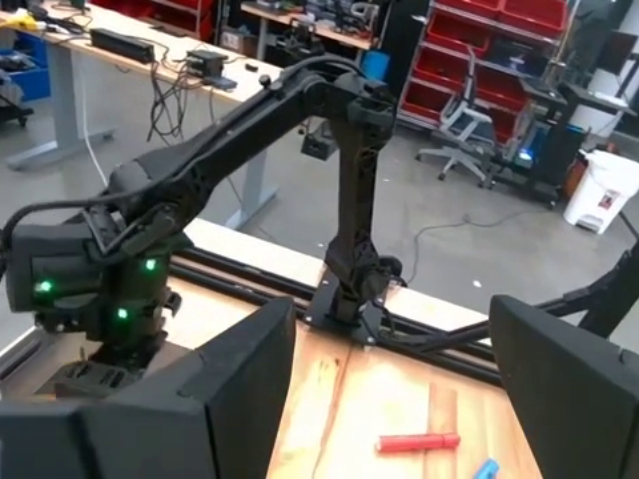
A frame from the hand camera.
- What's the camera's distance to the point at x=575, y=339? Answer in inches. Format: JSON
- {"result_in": 3.0}
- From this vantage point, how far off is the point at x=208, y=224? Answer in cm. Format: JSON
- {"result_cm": 90.5}
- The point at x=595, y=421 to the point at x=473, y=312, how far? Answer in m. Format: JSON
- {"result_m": 0.828}
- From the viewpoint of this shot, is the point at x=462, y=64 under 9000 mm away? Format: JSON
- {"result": true}
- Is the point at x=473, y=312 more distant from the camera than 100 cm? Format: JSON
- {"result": false}
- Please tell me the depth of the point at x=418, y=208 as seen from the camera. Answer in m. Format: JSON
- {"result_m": 3.166}
